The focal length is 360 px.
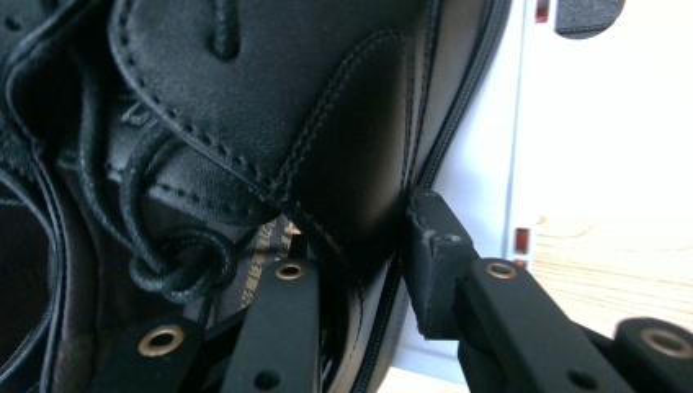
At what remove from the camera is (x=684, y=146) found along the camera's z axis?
0.810 feet

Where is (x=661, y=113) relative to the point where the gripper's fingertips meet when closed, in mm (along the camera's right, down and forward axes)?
(215, -65, 138)

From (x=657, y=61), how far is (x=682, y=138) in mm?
57

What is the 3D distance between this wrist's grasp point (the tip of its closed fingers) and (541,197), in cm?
22.6

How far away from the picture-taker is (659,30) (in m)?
0.247

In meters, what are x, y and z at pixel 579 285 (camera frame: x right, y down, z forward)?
(0.184, 0.070, 0.277)

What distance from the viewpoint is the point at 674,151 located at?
24.9 cm

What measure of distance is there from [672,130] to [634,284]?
114 millimetres

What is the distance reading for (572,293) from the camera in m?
0.280

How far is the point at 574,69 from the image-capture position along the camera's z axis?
267 mm

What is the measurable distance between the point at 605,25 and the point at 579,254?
0.172m

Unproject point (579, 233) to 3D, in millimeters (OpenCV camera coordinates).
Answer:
(182, 29, 275)

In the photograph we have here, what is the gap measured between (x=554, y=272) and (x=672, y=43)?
0.181m

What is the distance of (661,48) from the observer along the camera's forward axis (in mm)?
247

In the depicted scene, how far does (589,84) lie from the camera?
26.5cm

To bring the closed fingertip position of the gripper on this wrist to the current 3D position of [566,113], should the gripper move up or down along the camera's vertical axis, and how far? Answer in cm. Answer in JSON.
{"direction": "up", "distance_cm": 7.0}

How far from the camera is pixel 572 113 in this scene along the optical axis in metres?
0.270

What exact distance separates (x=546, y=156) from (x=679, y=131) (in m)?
0.082

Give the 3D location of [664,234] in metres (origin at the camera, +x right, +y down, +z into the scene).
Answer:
(0.230, 0.028, 0.254)

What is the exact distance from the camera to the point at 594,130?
266 millimetres
